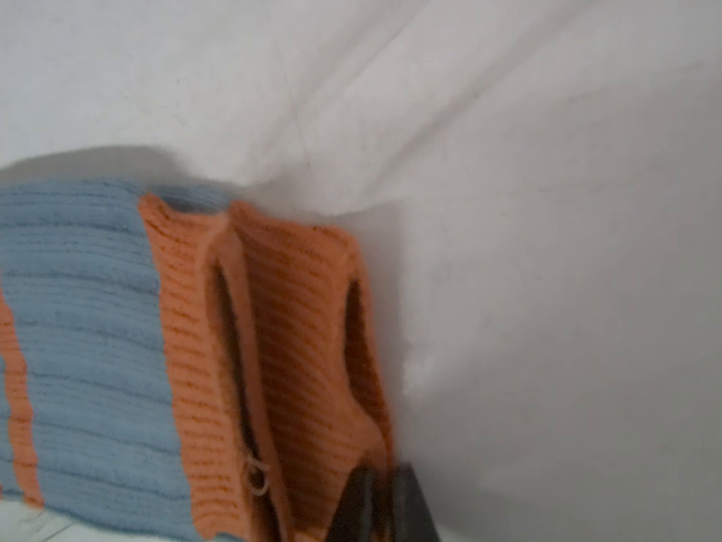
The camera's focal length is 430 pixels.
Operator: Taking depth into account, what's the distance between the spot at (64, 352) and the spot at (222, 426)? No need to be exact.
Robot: Around 5 cm, point to point.
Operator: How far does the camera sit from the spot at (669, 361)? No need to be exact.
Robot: Maybe 7 cm.
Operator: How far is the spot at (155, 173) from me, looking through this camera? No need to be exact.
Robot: I'd say 10 cm.
